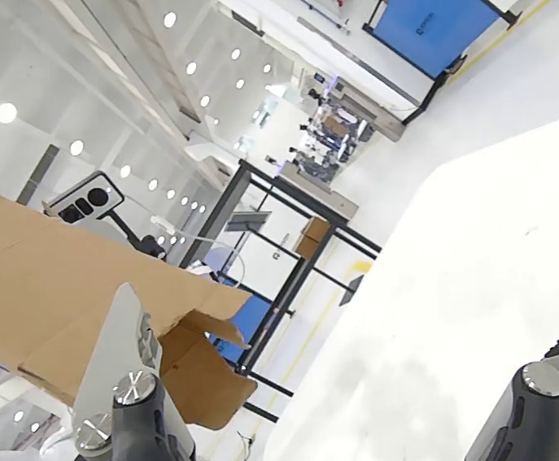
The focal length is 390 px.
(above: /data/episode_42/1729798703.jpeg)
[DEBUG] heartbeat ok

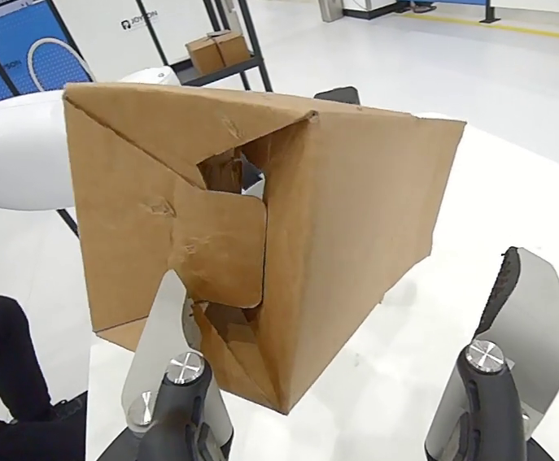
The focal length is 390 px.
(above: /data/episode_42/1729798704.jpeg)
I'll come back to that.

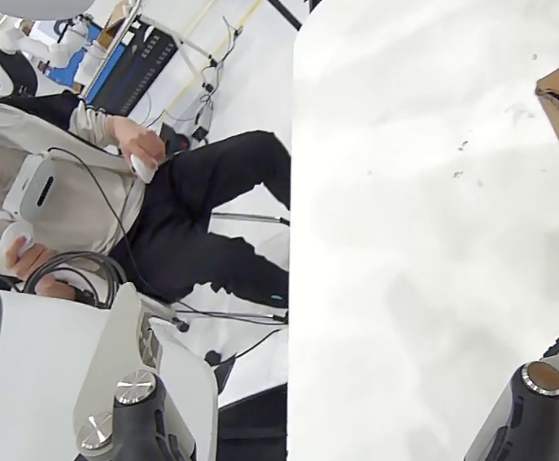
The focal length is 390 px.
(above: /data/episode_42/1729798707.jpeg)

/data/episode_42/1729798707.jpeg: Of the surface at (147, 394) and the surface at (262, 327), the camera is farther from the surface at (262, 327).
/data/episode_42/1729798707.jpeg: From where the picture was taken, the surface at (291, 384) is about 27.3 cm away.
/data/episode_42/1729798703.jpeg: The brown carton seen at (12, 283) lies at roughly 20.1 cm from the camera.
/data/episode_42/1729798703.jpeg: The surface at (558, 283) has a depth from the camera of 23.7 cm.
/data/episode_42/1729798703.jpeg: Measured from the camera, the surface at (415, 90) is 334.9 cm away.
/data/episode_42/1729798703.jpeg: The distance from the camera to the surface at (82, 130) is 470.8 cm.
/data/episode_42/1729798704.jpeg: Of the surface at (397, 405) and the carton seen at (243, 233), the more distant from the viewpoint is the surface at (397, 405).
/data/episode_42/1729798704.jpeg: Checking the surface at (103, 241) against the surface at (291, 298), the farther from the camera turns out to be the surface at (103, 241).
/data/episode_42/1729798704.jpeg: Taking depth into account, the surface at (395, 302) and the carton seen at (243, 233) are 28.6 cm apart.
